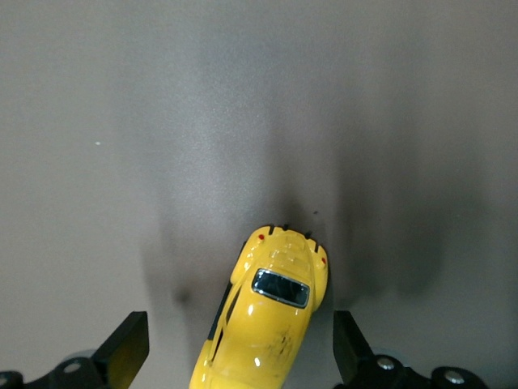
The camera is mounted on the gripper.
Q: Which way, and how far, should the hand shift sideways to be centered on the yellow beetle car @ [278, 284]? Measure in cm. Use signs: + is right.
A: 1.7
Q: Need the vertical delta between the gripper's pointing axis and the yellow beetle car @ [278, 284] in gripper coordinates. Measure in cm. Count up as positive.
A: 2.9
